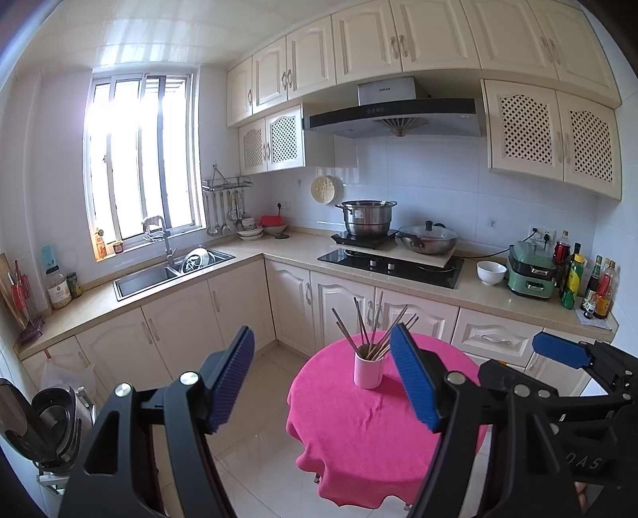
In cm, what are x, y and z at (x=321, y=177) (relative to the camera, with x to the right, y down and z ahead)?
(0.9, -65.0, 171.8)

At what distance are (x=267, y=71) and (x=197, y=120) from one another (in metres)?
0.65

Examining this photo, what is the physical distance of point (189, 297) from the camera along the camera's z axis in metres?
1.18

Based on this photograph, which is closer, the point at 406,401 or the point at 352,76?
the point at 406,401

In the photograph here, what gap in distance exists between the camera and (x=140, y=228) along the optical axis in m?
1.41

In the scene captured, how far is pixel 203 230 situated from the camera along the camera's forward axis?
1.71 m

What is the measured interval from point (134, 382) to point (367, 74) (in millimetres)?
1977

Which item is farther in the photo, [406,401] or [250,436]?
[250,436]

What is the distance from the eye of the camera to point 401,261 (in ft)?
4.11

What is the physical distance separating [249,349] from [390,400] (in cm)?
57.5

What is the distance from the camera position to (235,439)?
1.02 meters

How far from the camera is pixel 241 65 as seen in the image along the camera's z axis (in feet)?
4.43

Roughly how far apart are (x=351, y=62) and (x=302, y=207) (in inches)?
48.21

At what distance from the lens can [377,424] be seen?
485mm

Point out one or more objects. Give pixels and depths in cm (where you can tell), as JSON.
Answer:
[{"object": "chopsticks", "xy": [373, 329]}, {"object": "pale pink cup", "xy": [369, 371], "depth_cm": 57.7}, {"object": "pink tablecloth", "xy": [351, 430], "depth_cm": 47.4}, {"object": "white bowl", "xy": [491, 272]}, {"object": "lidded wok", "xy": [429, 239], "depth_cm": 104.4}, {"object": "kitchen counter", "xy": [279, 247], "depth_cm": 163.4}]

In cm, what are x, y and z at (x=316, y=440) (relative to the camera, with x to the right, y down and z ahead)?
(-1.0, 38.9, 45.2)

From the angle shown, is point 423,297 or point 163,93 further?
point 163,93

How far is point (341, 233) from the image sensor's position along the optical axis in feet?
4.64
